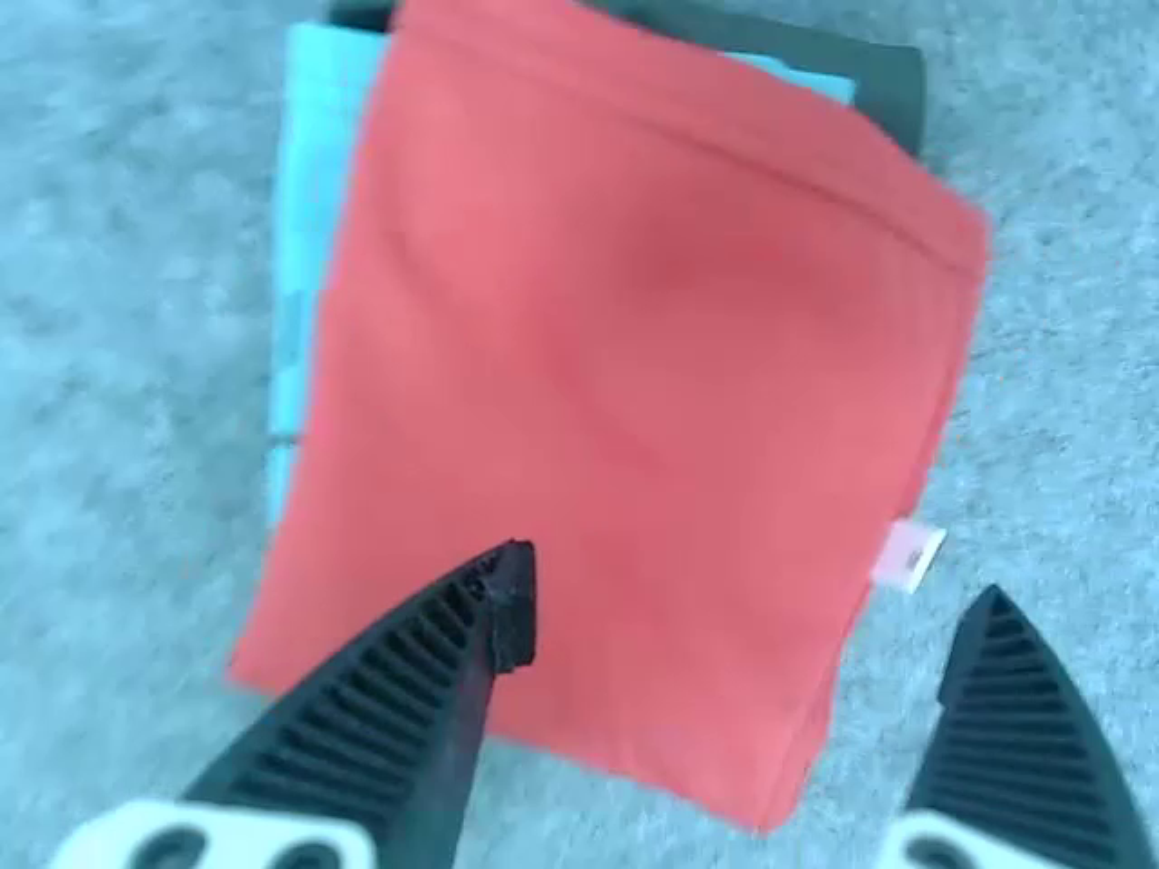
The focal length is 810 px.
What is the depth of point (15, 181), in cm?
21.2
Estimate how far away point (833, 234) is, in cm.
19.2
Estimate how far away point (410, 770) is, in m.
0.086
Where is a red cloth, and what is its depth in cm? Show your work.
Location: (649, 303)
Endpoints: (525, 740), (715, 54)
Size in the image = √((715 - 525)² + (740 - 54)²) = 712 px
Physical size ≈ 16.7 cm
Depth = focal length × physical size / size in the image = 810 × 16.7 / 712 = 19.0 cm
